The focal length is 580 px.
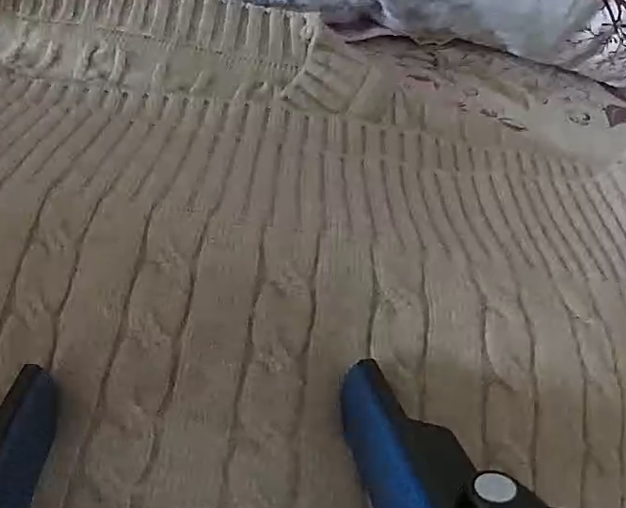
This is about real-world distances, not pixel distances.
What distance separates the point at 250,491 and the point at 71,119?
12.4 cm

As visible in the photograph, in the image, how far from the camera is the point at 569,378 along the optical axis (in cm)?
12.9

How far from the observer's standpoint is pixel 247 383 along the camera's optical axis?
0.11m

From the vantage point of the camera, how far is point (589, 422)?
0.12 metres

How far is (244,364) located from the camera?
4.57 inches

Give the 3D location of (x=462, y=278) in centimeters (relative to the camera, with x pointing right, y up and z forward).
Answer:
(3.8, -0.6, 14.5)

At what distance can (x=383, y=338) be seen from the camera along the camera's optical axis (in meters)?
0.13

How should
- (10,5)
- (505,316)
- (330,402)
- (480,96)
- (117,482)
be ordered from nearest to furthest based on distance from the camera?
(117,482), (330,402), (505,316), (10,5), (480,96)

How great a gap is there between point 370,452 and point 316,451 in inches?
0.49

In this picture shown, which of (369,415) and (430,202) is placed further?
(430,202)

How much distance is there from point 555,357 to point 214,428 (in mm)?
83

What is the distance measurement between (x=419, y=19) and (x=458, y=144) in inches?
2.64

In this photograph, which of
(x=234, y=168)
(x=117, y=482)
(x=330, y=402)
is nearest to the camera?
(x=117, y=482)

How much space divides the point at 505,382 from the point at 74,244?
0.10m

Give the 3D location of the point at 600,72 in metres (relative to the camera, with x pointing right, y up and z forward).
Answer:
(0.142, 0.083, 0.246)

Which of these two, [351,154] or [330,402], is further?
[351,154]

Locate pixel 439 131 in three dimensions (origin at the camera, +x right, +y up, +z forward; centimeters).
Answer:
(4.5, 4.2, 19.9)

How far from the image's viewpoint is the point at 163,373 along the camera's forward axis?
11.1 cm

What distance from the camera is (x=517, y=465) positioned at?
0.368 feet

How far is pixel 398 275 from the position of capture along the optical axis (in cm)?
14.1

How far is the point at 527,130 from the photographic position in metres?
0.22

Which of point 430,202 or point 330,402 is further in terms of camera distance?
point 430,202

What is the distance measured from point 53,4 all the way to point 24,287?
0.13 m
